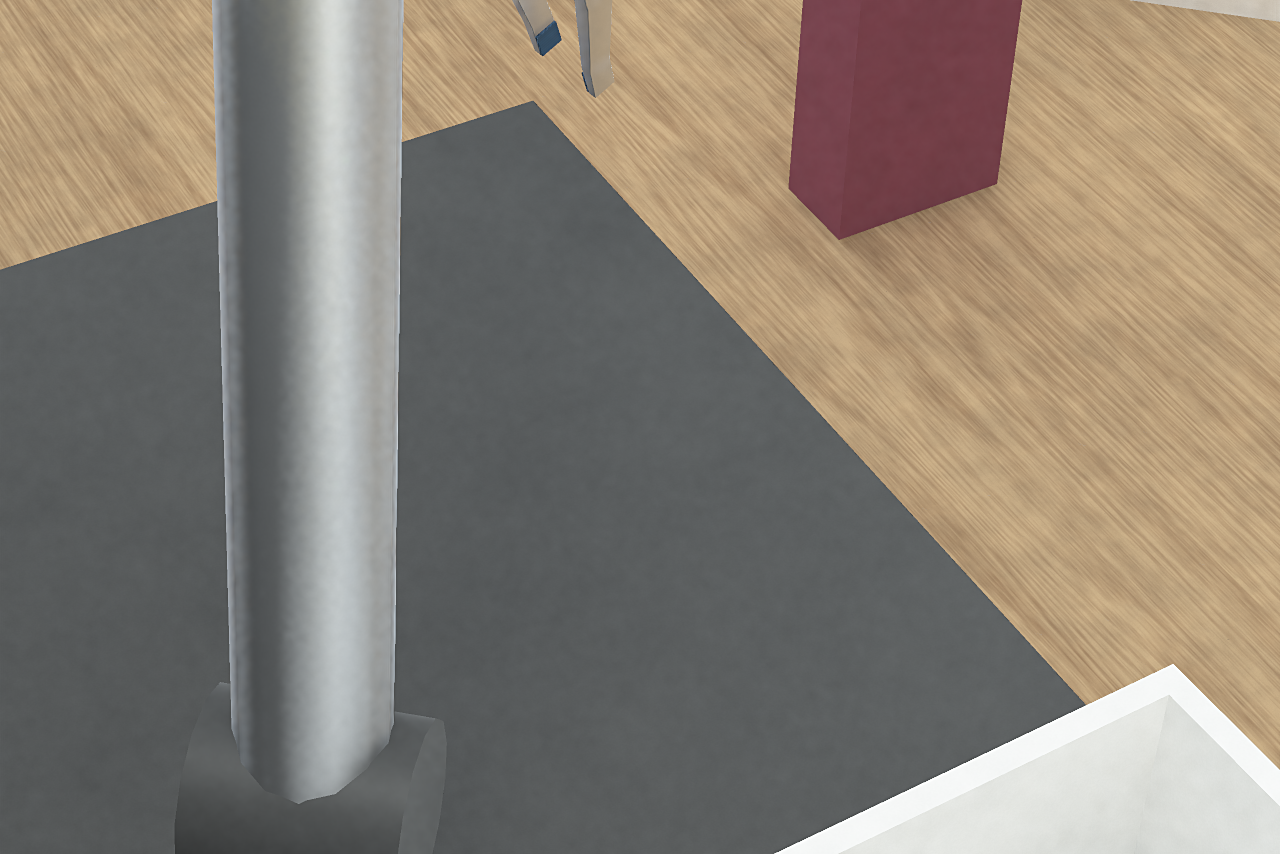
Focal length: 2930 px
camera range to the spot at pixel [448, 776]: 1.36 m
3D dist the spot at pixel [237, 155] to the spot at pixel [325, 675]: 0.21 m
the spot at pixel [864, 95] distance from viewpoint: 2.90 m
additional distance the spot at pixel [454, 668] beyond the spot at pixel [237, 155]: 0.46 m
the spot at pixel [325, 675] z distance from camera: 1.06 m
